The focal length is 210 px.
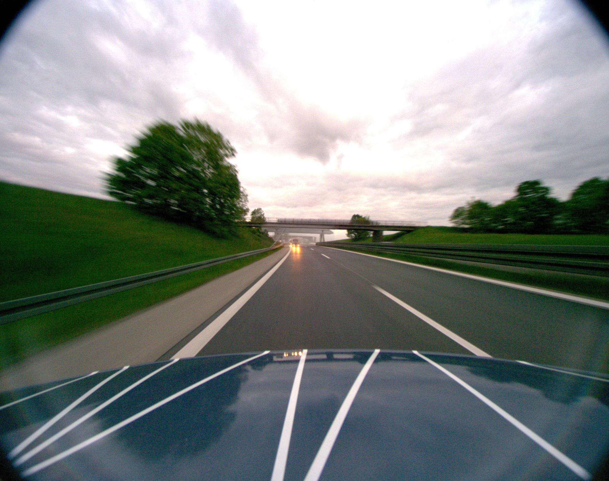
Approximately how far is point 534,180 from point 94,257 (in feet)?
253

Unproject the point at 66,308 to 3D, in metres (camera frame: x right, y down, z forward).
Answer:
(-4.36, 1.18, 3.89)

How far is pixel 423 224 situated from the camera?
57.0 metres

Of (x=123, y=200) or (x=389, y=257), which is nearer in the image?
(x=389, y=257)

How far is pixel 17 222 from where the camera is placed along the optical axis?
847 cm

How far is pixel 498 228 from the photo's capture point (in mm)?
50903

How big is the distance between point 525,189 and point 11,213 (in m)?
77.8

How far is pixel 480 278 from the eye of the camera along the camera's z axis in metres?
8.25

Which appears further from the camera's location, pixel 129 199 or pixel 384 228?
pixel 384 228

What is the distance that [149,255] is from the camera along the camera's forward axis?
1200 centimetres

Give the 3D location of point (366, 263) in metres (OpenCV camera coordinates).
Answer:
(4.07, 1.38, 14.23)

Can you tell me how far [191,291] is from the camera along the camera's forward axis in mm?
7465

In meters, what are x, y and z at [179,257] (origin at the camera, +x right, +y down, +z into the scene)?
(-8.22, 0.92, 13.90)

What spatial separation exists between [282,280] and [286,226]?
52110 millimetres

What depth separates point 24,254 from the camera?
6.79 meters

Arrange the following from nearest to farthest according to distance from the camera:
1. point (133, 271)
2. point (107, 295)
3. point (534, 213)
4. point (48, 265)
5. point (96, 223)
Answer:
point (107, 295), point (48, 265), point (133, 271), point (96, 223), point (534, 213)

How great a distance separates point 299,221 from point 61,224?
48.7 metres

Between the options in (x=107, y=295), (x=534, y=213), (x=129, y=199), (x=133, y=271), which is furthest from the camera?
(x=534, y=213)

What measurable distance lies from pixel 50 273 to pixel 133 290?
424 centimetres

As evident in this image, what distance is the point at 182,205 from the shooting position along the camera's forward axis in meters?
23.1

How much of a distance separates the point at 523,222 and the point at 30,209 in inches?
2908

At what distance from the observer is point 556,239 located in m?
21.2

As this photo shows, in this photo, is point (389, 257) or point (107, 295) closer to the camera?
point (107, 295)
